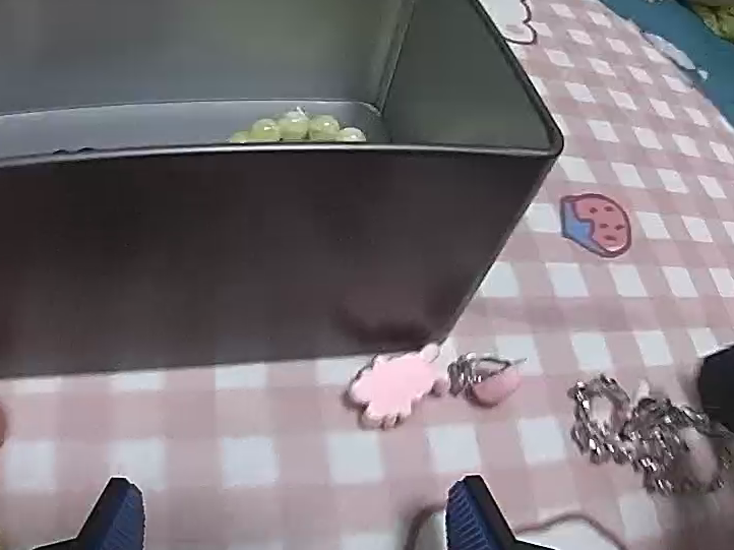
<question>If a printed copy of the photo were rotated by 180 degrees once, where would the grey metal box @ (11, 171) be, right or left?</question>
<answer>right</answer>
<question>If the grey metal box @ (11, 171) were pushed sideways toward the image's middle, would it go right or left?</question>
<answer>right</answer>
